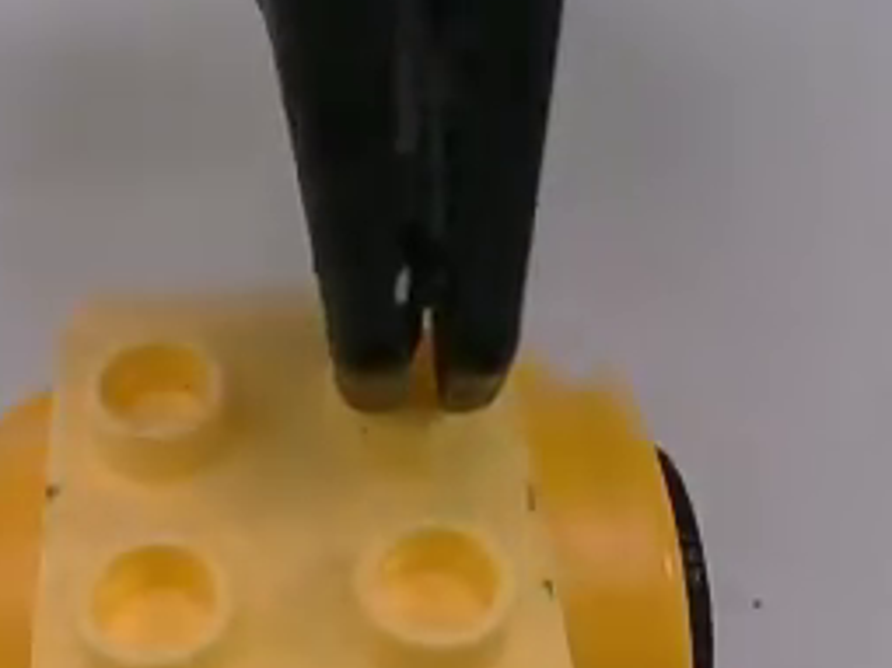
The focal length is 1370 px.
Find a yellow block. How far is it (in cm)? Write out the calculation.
Pixel: (292, 578)
Opposite edges: (45, 547), (534, 513)
Size in pixels = √((534 - 45)² + (547 - 513)²) = 490 px
Actual size ≈ 3.2 cm
Distance from the camera = focal length · actual size / size in pixels = 1370 · 3.2 / 490 = 8.9 cm
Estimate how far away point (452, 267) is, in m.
0.074
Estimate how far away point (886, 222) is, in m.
0.163
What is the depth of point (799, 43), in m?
0.187
